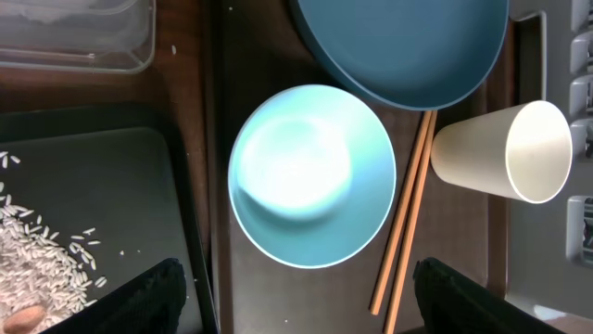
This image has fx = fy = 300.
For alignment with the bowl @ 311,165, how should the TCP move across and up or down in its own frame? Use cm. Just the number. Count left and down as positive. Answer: -1.1, 3.3
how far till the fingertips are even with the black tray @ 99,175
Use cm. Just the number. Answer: 9.9
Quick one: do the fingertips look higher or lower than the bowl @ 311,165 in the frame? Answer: lower
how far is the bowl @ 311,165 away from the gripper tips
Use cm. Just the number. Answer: 15.2
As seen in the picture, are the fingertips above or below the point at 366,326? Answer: above
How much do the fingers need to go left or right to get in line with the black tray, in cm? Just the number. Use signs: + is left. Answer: 12.7
